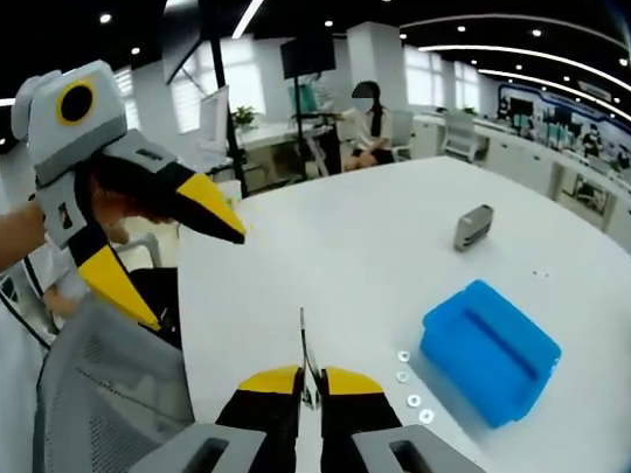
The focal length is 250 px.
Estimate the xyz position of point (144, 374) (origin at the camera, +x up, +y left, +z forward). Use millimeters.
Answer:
(-163, 205, 210)

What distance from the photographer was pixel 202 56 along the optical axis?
2.926 m

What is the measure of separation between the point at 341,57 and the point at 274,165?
2968 millimetres

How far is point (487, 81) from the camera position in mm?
4634

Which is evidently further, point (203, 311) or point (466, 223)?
point (466, 223)

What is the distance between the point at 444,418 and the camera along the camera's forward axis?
0.179 metres

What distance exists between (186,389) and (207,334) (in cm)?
8.8

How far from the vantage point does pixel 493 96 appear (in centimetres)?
483.7

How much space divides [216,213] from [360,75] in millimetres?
4331

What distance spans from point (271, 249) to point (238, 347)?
0.736 ft

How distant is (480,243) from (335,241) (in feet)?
1.000

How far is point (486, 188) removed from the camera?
677 mm

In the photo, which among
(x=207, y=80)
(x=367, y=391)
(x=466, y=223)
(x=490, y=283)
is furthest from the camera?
(x=207, y=80)

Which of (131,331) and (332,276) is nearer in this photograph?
(131,331)

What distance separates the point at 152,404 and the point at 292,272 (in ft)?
0.982

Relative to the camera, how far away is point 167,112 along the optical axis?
316.9 cm

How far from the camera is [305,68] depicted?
1.519 meters

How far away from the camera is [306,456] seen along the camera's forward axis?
166 millimetres

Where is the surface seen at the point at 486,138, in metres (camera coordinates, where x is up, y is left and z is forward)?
(1.112, -1.902, 2.111)

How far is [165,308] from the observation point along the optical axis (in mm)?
642

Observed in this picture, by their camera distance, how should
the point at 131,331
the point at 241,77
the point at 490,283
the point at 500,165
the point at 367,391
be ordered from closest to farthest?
the point at 367,391
the point at 131,331
the point at 490,283
the point at 500,165
the point at 241,77

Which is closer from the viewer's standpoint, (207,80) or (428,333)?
(428,333)

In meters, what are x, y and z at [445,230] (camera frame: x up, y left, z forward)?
(0.015, -0.280, 0.481)
